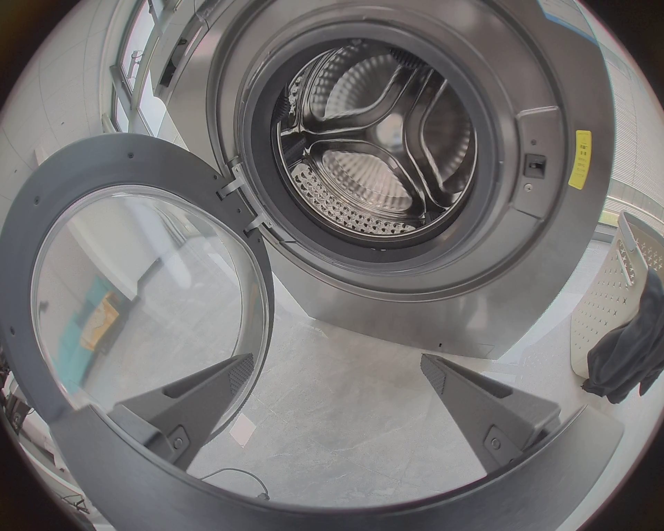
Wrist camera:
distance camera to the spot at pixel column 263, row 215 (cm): 30.8
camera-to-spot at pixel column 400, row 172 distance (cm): 41.1
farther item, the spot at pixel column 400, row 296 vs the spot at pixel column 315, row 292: spot at pixel column 315, row 292
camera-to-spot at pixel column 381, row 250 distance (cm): 29.3
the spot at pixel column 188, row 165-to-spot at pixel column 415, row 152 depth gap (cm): 16.9
